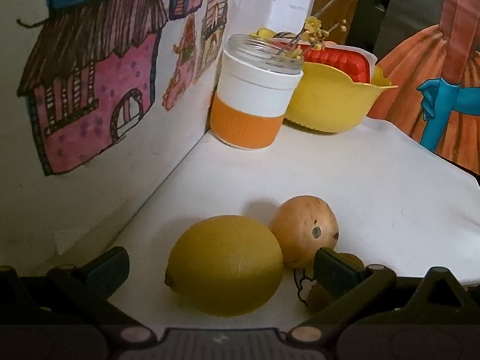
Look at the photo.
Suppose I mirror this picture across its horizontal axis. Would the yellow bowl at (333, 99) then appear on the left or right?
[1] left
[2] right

[2] right

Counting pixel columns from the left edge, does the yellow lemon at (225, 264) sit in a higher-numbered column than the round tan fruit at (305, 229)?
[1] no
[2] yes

[1] no

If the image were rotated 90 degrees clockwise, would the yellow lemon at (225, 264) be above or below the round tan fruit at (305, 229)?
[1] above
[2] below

[1] above

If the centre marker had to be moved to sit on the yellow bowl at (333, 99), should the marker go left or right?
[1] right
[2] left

[1] right

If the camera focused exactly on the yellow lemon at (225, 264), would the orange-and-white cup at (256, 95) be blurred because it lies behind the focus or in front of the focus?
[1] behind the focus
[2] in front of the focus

[1] behind the focus

